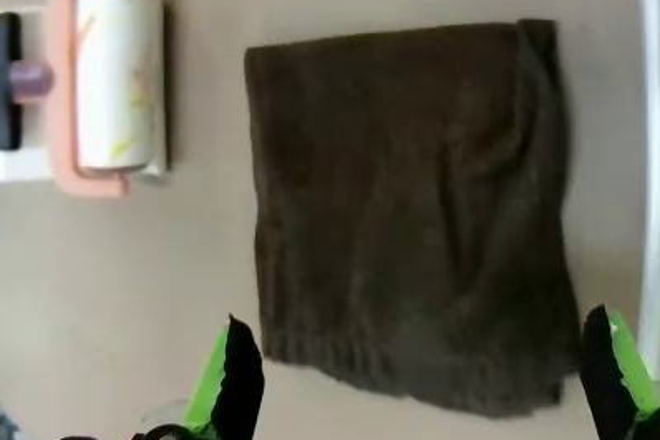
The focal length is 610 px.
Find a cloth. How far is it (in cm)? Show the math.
Pixel: (405, 215)
Endpoints: (404, 30), (423, 403)
Size in the image = √((423 - 404)² + (403 - 30)²) = 373 px
Physical size ≈ 16.9 cm
Depth = focal length × physical size / size in the image = 610 × 16.9 / 373 = 27.6 cm
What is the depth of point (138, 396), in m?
0.41
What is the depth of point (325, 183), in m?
0.28
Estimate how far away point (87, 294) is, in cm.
43.5
